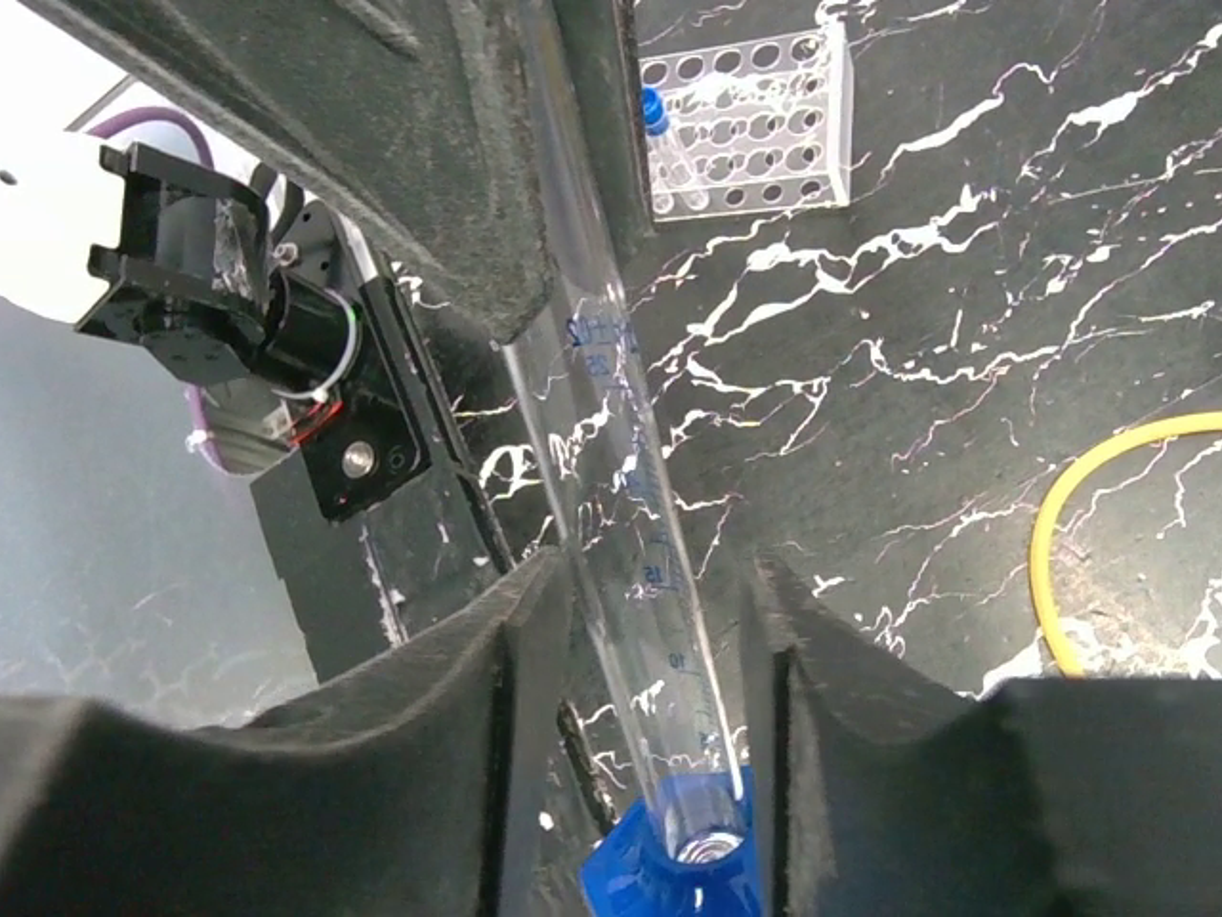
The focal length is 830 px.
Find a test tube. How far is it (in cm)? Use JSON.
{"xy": [575, 352], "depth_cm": 11.7}
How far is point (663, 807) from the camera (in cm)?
15.2
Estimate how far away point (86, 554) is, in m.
0.515
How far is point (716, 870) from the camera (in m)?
0.155
